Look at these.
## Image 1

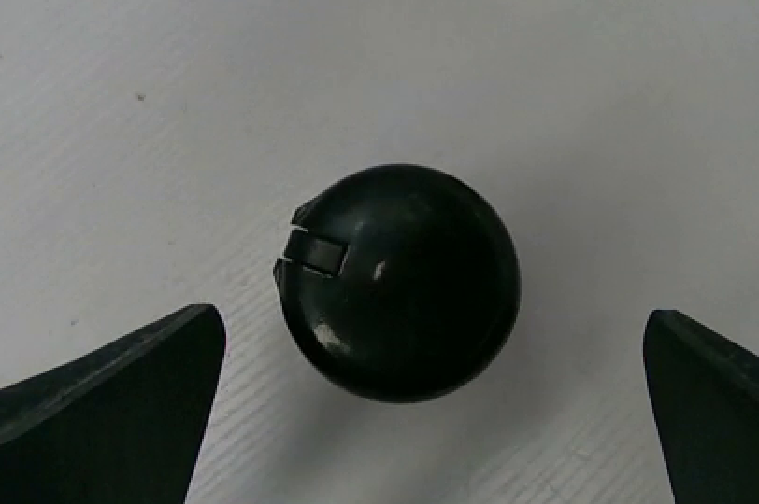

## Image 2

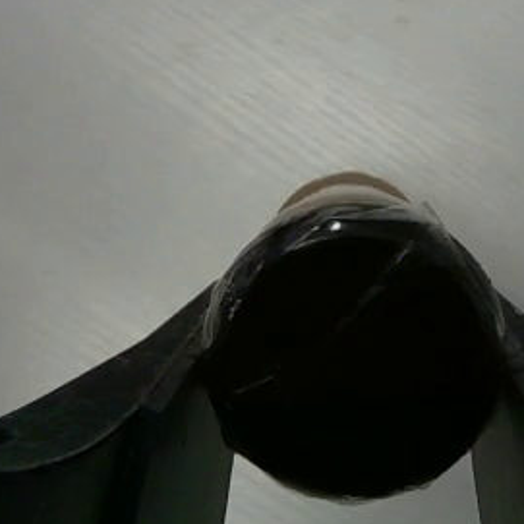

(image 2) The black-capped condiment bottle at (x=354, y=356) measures 4.0 cm across.
